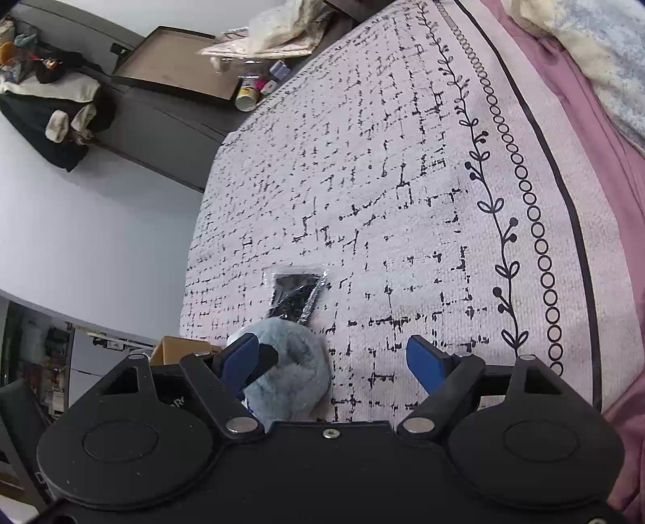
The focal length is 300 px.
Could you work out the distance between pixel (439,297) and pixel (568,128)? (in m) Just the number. 0.168
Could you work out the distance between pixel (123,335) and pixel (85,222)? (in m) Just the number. 0.613
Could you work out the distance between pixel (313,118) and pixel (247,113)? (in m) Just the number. 0.491
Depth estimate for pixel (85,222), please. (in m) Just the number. 1.096
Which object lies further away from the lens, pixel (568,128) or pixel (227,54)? pixel (227,54)
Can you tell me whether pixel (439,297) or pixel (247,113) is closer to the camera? pixel (439,297)
